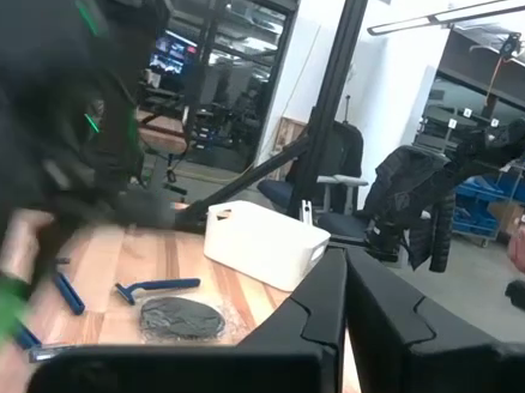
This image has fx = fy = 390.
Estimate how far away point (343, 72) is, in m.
0.768
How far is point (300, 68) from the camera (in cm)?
424.2
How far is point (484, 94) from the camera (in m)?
4.793
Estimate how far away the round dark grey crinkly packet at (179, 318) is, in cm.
45.6
